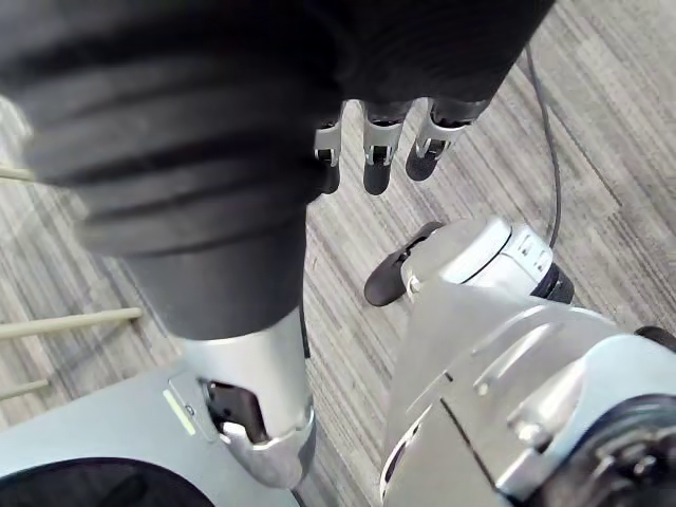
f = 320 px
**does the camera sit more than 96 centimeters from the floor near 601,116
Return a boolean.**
false

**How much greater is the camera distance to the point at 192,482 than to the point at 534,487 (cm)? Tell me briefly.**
The point at 192,482 sits 42.0 centimeters further back.

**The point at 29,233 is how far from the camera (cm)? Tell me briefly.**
Estimated at 84.3 centimeters.

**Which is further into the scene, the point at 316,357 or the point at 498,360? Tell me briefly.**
The point at 316,357 is the more distant one.

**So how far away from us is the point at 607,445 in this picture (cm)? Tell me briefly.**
The camera is 8.1 centimeters from the point at 607,445.

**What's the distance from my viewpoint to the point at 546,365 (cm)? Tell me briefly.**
Its depth is about 9.4 centimeters.

